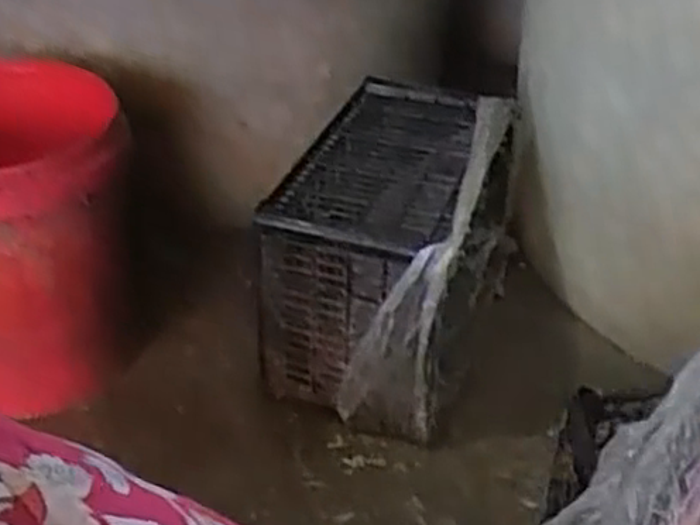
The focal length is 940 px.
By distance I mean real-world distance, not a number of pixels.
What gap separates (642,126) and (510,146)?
0.828ft

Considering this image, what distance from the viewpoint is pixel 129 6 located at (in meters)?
1.49

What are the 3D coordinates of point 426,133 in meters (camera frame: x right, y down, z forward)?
(0.112, -0.189, 1.366)

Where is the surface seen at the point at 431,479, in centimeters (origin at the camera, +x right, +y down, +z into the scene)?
(10.3, 27.5, 118.9)

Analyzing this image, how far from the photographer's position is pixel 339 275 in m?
1.15

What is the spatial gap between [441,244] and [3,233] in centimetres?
51.4

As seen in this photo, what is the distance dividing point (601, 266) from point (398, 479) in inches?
18.16

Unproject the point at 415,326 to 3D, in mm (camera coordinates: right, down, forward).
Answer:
(79, 77, 1125)

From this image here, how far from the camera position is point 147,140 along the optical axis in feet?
5.27

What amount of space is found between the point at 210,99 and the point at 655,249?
0.74 m

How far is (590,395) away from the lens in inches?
38.22

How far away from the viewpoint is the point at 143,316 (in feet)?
4.91

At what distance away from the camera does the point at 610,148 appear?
4.323ft

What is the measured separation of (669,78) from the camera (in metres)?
1.19

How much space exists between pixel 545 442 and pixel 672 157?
0.41 meters

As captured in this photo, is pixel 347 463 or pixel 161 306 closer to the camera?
pixel 347 463

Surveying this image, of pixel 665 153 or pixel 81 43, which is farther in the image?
pixel 81 43

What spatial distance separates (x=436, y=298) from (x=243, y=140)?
614 mm

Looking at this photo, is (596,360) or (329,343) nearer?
(329,343)

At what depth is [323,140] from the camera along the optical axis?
1350 mm

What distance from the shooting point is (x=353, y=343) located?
1192 mm
